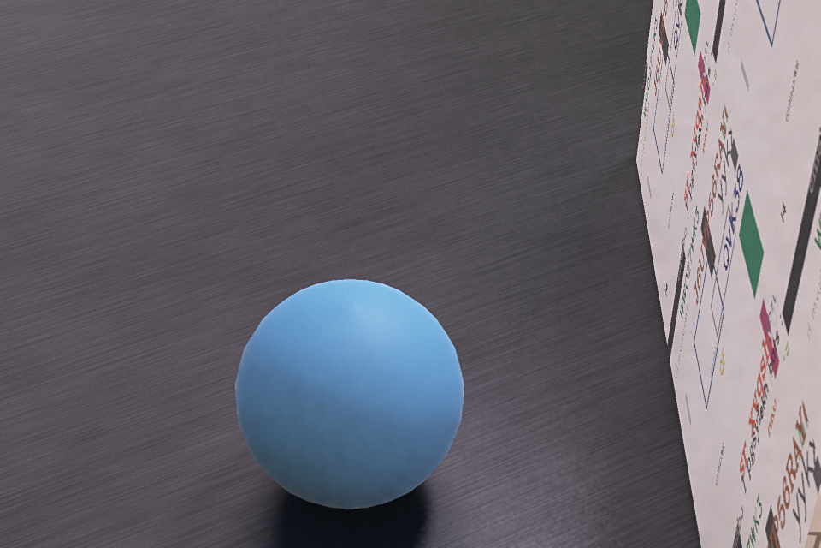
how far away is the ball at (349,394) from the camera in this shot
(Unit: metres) 0.404 m
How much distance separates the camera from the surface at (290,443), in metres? 0.410 m
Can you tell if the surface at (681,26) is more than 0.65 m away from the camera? no
